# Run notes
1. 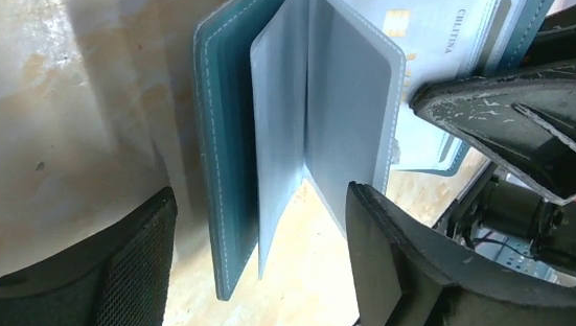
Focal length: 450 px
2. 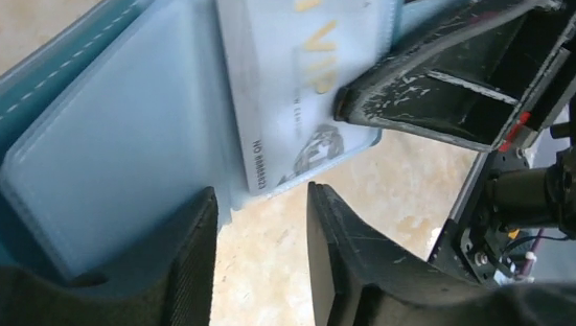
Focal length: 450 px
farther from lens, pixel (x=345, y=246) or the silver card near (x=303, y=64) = silver card near (x=303, y=64)
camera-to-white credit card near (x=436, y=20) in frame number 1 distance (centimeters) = 15.5
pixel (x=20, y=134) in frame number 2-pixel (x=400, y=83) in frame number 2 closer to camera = pixel (x=20, y=134) in frame number 2
